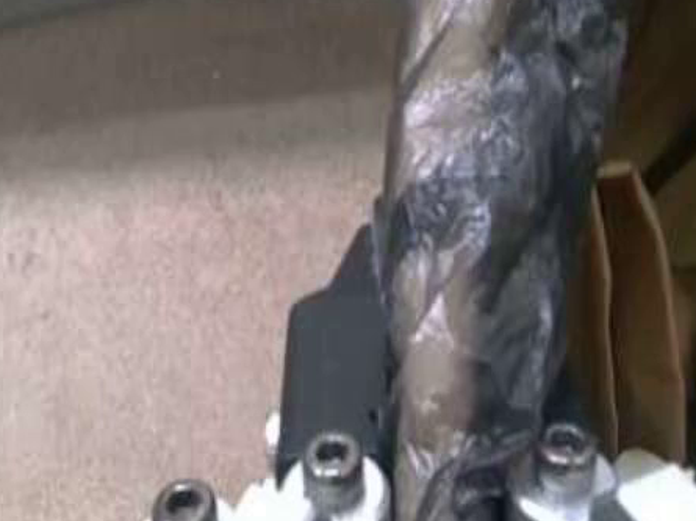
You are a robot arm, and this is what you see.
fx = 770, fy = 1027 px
* **3D dist the spot at pixel x=337, y=86 to the spot at pixel x=322, y=58:** 1.3 in.
* **camera distance the spot at pixel x=110, y=421 minus the spot at pixel x=348, y=323:** 18.4 in.
* **camera depth of the spot at pixel x=322, y=58:** 28.3 in.
* **sensor-to-spot at pixel x=363, y=188 distance:** 25.6 in.
* **the spot at pixel x=363, y=188 to the spot at pixel x=21, y=52 straight line:** 15.8 in.
